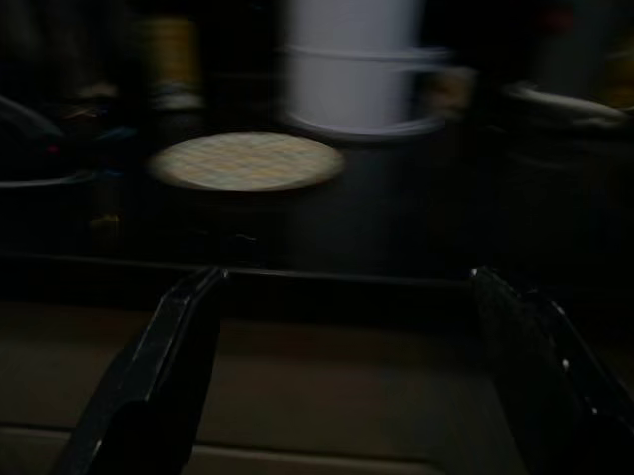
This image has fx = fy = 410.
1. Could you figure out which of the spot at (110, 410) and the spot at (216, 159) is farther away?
The spot at (216, 159)
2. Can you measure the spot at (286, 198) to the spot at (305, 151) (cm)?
12.7 centimeters
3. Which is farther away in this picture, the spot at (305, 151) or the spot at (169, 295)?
The spot at (305, 151)
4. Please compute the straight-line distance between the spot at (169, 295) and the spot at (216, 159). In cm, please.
37.9 centimeters
